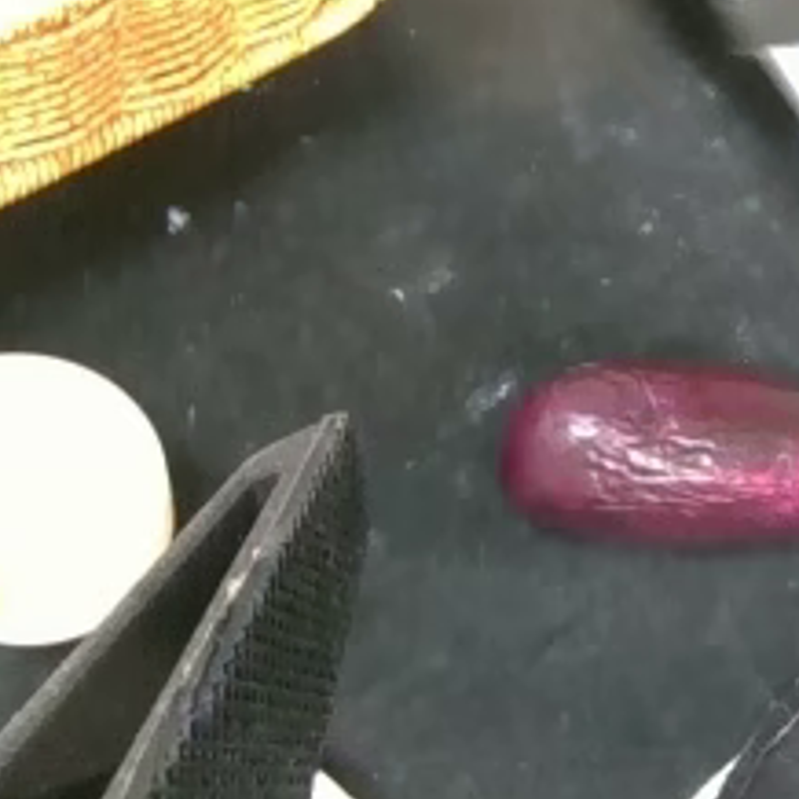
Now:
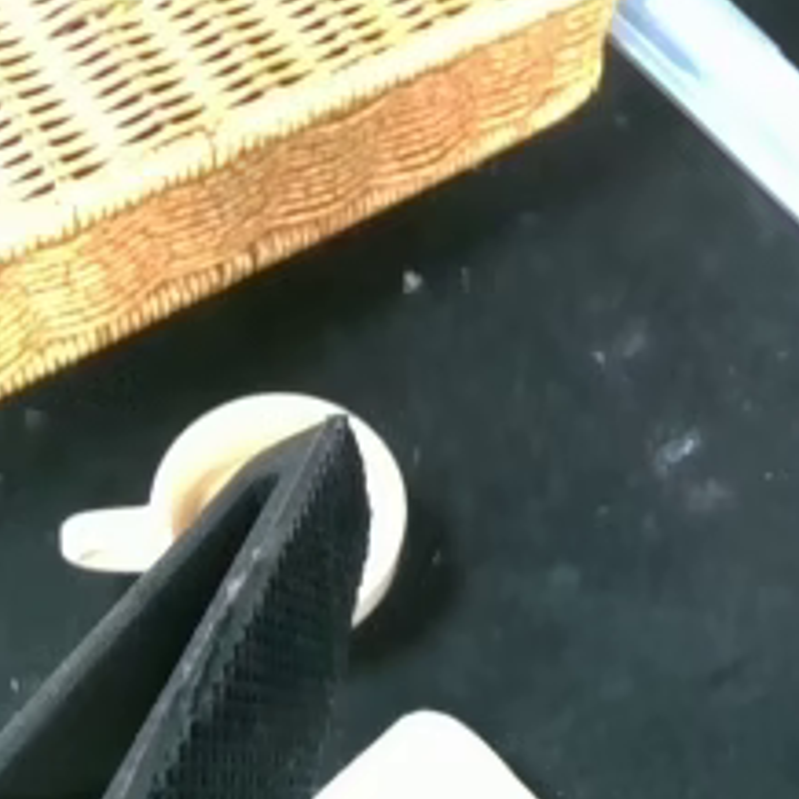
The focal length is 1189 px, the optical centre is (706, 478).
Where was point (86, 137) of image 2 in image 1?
out of view
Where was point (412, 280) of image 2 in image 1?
[176, 217]
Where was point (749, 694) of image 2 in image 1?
[581, 654]
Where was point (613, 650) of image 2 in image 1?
[428, 617]
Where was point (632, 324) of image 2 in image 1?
[435, 255]
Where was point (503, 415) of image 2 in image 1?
[291, 365]
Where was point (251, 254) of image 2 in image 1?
out of view
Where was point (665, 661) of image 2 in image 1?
[486, 625]
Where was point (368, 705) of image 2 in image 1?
hidden
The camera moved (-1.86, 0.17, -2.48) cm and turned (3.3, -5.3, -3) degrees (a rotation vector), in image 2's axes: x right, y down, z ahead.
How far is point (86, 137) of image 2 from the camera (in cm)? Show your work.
Match in image 1: out of view, so can't triangulate
Depth by eye ≈ 30.8 cm
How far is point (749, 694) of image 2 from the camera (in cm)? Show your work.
Match in image 1: (581, 654)
Lens distortion: small
Without the rotation = (581, 654) rotated by (-3.3, 5.3, 3) degrees = (680, 719)
Shift in x = 680 - 749 = -69 px
Pixels from centre = 680 - 706 = -26 px
Depth = (focal length * move right - pixels from centre * move ahead) / shift = (1189 * (-1.86) - (-26) * (-2.48)) / (-69) = (-2211.54 - 64.48) / (-69) = -2276.02 / (-69) = 33.0 cm
